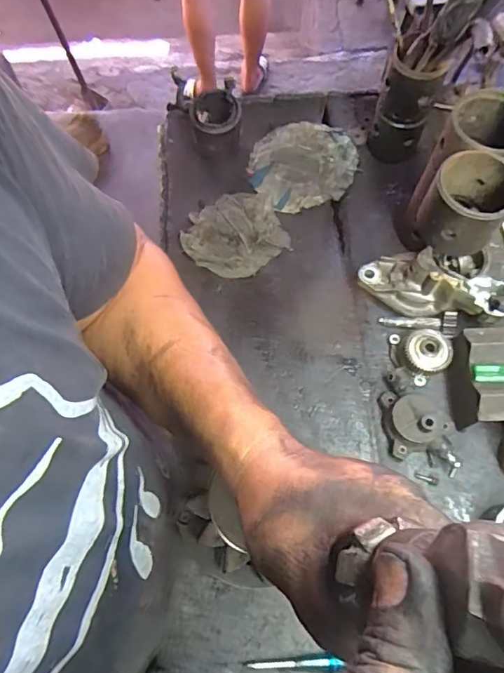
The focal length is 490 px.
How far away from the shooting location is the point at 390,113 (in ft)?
2.463

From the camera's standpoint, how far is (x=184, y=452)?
0.415 meters

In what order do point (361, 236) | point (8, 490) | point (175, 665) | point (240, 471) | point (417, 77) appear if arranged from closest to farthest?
point (8, 490), point (240, 471), point (175, 665), point (417, 77), point (361, 236)

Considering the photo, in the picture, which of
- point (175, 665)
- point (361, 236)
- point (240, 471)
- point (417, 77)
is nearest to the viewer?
point (240, 471)

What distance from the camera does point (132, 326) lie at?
376mm

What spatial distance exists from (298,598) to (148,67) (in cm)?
266.3

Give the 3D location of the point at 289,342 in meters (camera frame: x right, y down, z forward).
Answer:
(0.056, 0.009, 0.728)

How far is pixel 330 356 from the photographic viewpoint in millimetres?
710

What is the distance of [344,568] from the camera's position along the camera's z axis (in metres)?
0.204

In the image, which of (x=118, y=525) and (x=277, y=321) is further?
(x=277, y=321)

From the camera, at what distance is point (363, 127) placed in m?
0.845

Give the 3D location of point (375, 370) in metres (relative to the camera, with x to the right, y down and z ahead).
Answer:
(0.176, 0.048, 0.697)

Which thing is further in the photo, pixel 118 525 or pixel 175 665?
pixel 175 665

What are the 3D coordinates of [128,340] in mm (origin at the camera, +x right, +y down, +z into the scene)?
(-93, 3, 374)

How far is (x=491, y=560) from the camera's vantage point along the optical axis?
0.128 meters

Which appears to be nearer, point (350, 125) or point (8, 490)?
point (8, 490)

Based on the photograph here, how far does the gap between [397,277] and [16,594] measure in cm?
59.7

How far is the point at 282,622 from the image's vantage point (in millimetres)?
578

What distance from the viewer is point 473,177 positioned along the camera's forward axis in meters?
0.578

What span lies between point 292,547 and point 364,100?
0.857m

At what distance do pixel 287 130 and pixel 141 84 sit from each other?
5.781 ft

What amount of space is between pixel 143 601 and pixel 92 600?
62 mm

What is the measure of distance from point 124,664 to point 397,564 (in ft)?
0.936
